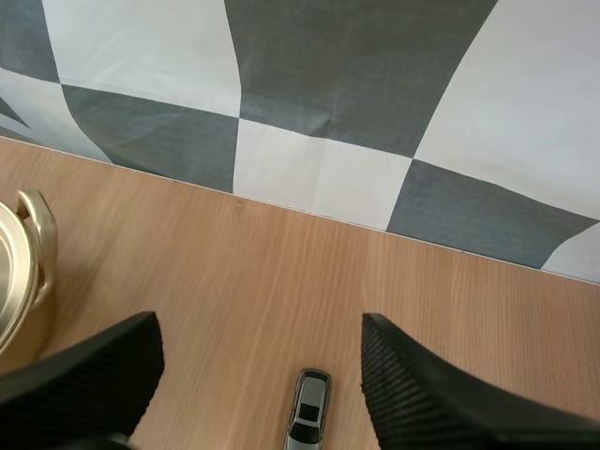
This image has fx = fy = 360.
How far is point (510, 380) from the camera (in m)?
0.300
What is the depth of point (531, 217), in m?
0.309
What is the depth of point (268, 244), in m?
0.342
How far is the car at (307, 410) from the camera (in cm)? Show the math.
True size ≈ 2.3 cm
Edges: (293, 408), (325, 413)
Apparent size = √((325 - 293)² + (413 - 408)²) = 32 px
Distance from the camera = focal length × true size / apparent size = 360 × 2.3 / 32 = 25.9 cm
